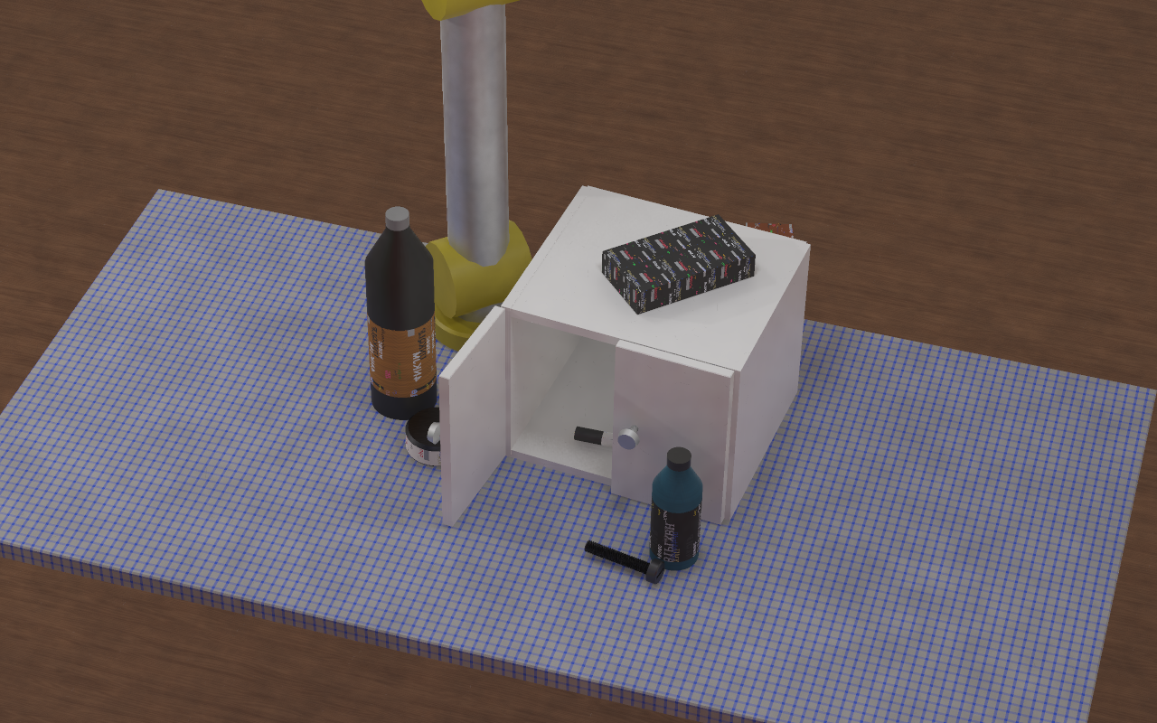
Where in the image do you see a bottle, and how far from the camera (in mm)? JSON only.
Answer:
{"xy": [676, 512], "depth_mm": 3272}

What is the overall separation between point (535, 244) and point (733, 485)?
192.2 cm

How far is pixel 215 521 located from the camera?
3.393 m

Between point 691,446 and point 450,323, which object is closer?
point 691,446

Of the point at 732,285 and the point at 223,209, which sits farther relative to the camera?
the point at 223,209

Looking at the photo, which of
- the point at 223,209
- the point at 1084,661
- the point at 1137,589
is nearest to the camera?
the point at 1084,661

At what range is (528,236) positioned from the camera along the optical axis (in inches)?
206.85

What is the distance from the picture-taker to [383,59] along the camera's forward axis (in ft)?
18.728

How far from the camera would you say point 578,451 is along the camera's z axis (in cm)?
348.2

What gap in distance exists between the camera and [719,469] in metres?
3.337

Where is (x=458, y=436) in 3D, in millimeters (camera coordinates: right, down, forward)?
(-148, 92, 3312)

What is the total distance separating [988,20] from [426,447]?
9.100 feet

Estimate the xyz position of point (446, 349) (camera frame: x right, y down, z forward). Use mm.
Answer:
(-181, -17, 3653)

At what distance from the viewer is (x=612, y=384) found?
3.583 meters

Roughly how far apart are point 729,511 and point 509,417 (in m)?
0.308

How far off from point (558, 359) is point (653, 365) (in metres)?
0.327

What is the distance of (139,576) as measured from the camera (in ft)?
10.898

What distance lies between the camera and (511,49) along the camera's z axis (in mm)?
5744
